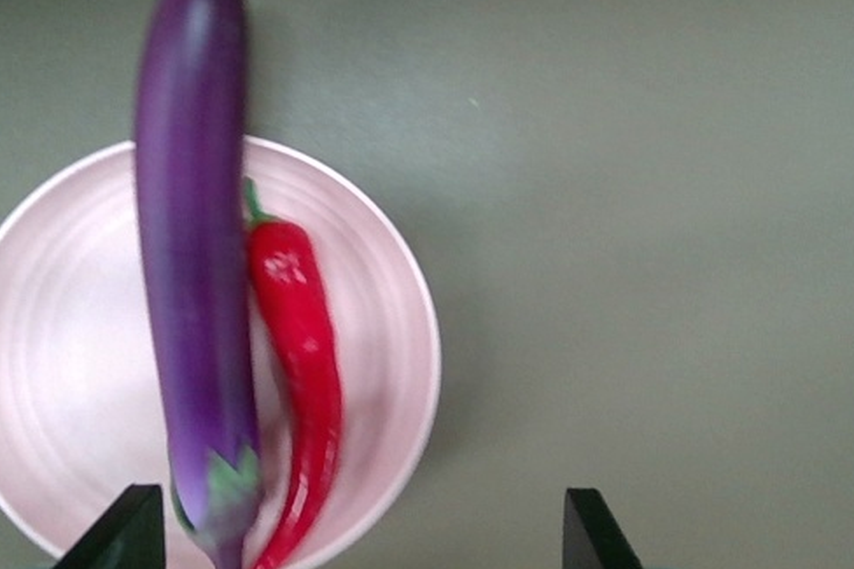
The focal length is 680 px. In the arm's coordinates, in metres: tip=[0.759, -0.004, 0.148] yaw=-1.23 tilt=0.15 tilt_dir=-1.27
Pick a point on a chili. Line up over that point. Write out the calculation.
Chili: at (301, 377)
Spot straight below the gripper: (340, 353)
Offset right in the picture ≈ -0.018 m
Offset up in the picture ≈ -0.006 m
Picture right, in the arm's axes = (cos(yaw), sin(yaw)) = (cos(-1.23), sin(-1.23)) = (0.334, -0.942)
Picture up, in the arm's axes = (-sin(yaw), cos(yaw)) = (0.942, 0.334)
Move = offset right * picture right + offset up * picture up = -0.018 * (0.334, -0.942) + (-0.006) * (0.942, 0.334) = (-0.012, 0.015) m
Goal = tip + move = (0.759, -0.004) + (-0.012, 0.015) = (0.747, 0.011) m
Distance to move = sqrt((-0.012)^2 + 0.015^2) = 0.019 m
Already lined up (within 0.02 m)? 0.019 < 0.02, so yes
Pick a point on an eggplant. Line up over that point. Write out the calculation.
Eggplant: at (196, 272)
Spot straight below the gripper: (340, 353)
Offset right in the picture ≈ -0.056 m
Offset up in the picture ≈ 0.043 m
Picture right, in the arm's axes = (cos(yaw), sin(yaw)) = (cos(-1.23), sin(-1.23)) = (0.334, -0.942)
Picture up, in the arm's axes = (-sin(yaw), cos(yaw)) = (0.942, 0.334)
Move = offset right * picture right + offset up * picture up = -0.056 * (0.334, -0.942) + 0.043 * (0.942, 0.334) = (0.022, 0.067) m
Goal = tip + move = (0.759, -0.004) + (0.022, 0.067) = (0.781, 0.063) m
Distance to move = sqrt(0.022^2 + 0.067^2) = 0.071 m
Already lined up (within 0.02 m)? 0.071 >= 0.02, so no
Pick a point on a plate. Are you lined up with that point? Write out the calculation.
Plate: at (39, 361)
Spot straight below the gripper: (340, 353)
Offset right in the picture ≈ -0.128 m
Offset up in the picture ≈ 0.004 m
Picture right, in the arm's axes = (cos(yaw), sin(yaw)) = (cos(-1.23), sin(-1.23)) = (0.334, -0.942)
Picture up, in the arm's axes = (-sin(yaw), cos(yaw)) = (0.942, 0.334)
Move = offset right * picture right + offset up * picture up = -0.128 * (0.334, -0.942) + 0.004 * (0.942, 0.334) = (-0.039, 0.122) m
Goal = tip + move = (0.759, -0.004) + (-0.039, 0.122) = (0.720, 0.118) m
Distance to move = sqrt((-0.039)^2 + 0.122^2) = 0.128 m
Lined up (within 0.02 m)? 0.128 >= 0.02, so no
